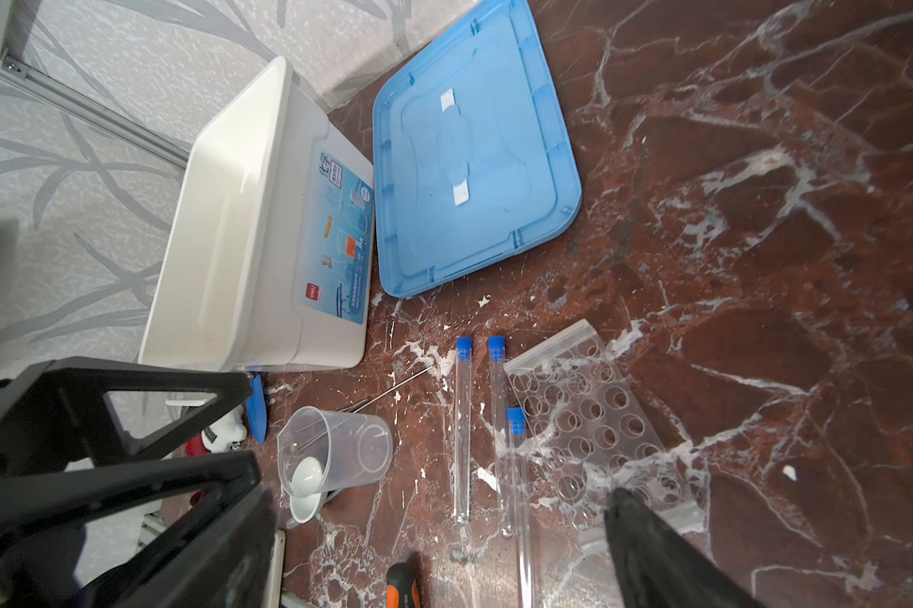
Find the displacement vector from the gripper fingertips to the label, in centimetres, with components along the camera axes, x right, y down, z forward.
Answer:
[-11.5, -13.3, 31.7]
